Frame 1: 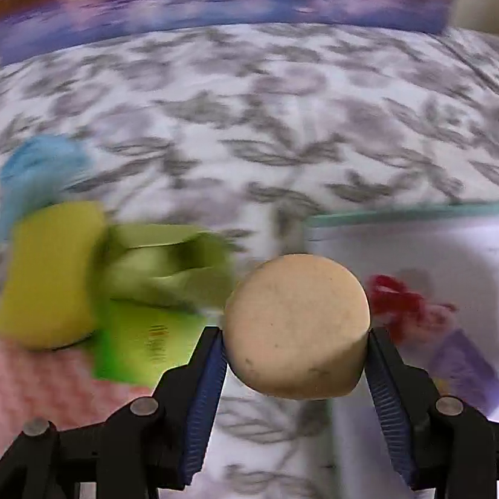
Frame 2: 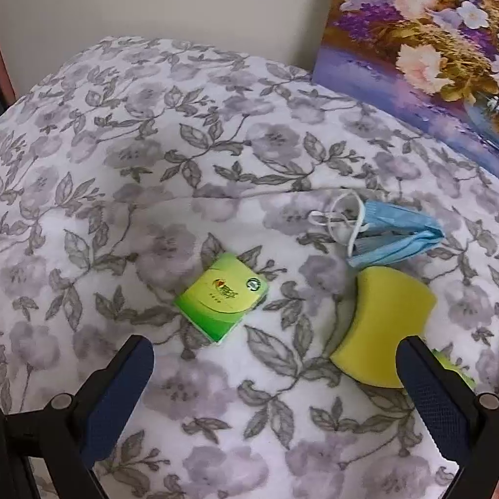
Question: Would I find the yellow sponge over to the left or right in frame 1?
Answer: left

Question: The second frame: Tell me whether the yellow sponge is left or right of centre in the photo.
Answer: right

